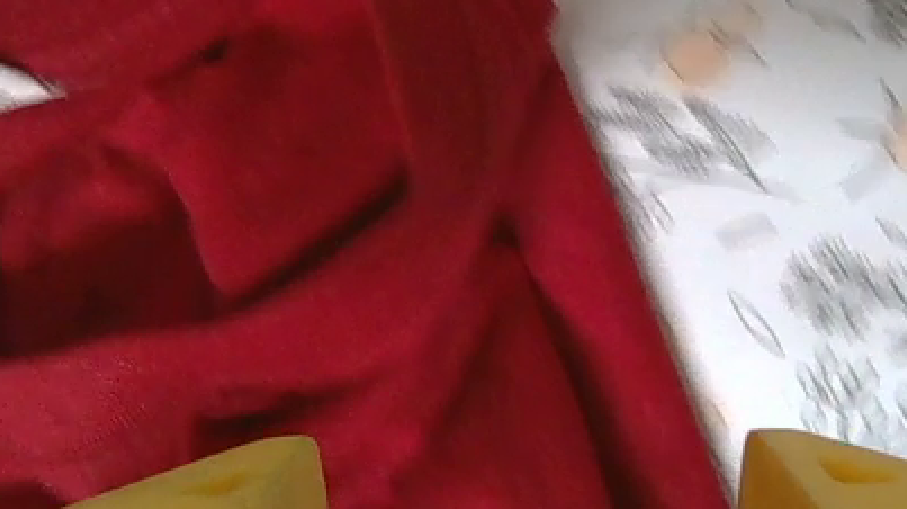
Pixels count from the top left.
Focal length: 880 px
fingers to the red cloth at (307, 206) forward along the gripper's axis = 0.073 metres
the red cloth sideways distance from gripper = 0.040 metres to the left
